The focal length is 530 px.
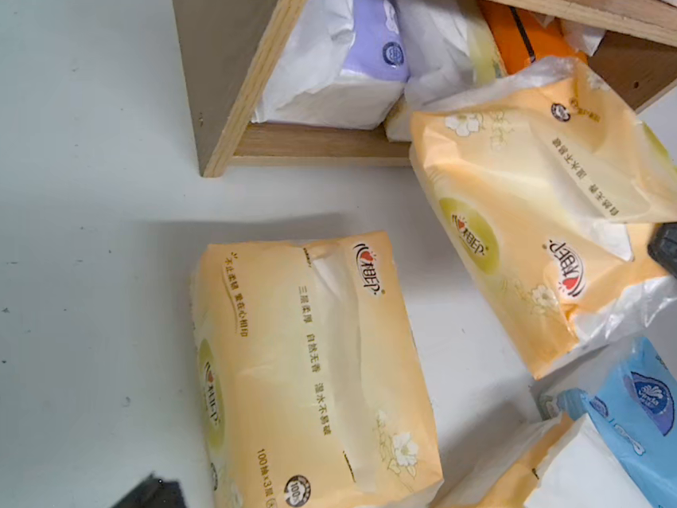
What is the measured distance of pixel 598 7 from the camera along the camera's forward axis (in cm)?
26.0

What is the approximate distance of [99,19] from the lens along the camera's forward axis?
1.124 ft

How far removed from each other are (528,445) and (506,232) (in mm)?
146

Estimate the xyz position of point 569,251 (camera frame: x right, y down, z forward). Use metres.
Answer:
(0.099, -0.001, 0.216)

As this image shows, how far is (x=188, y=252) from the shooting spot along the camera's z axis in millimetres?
315

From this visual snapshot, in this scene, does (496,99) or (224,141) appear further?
(224,141)

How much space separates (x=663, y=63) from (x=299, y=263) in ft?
1.025

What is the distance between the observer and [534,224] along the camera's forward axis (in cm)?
21.8

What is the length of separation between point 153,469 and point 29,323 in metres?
0.083

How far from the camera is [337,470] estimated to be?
24.9 centimetres

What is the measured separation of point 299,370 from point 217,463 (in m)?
0.052

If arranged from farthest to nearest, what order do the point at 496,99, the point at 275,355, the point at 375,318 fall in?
the point at 375,318
the point at 275,355
the point at 496,99

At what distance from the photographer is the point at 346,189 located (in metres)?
0.370

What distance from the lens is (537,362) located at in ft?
0.722

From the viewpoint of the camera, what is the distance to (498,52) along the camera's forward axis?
0.371m

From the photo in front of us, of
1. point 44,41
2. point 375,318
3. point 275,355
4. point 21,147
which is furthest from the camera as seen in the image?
point 44,41

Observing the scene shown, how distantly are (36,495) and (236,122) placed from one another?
0.171 metres

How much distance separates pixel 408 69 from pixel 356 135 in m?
0.059

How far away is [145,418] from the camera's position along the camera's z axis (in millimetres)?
280

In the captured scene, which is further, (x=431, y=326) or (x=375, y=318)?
(x=431, y=326)

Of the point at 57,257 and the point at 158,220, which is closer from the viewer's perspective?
the point at 57,257

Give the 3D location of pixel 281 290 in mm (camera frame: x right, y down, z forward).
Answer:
(-25, 15, 267)

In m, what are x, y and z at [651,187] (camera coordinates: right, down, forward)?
(0.144, -0.028, 0.223)
